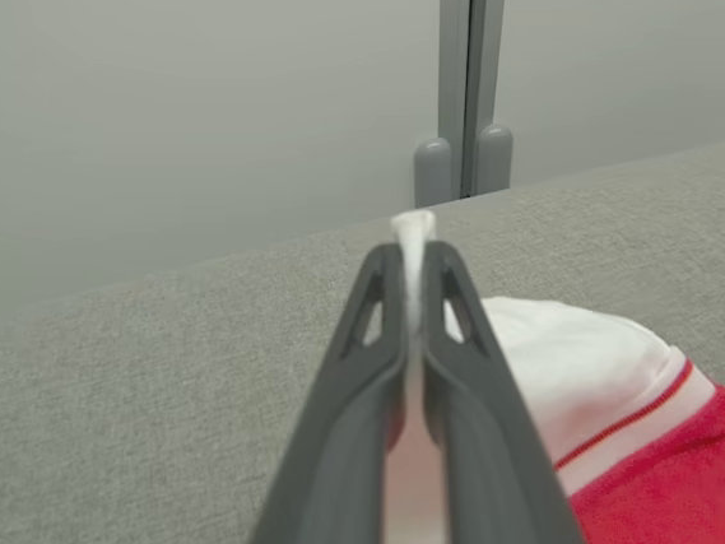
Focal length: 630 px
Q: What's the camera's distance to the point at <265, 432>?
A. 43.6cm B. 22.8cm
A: B
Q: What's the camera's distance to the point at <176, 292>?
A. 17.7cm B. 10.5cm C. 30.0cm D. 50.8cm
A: C
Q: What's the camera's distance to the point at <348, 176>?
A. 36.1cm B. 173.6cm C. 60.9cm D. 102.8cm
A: C
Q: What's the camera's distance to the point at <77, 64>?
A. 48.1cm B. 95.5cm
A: A
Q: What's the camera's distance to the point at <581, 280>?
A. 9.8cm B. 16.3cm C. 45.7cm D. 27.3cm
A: D
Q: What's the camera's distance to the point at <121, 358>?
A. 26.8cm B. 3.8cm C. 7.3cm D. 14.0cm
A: A
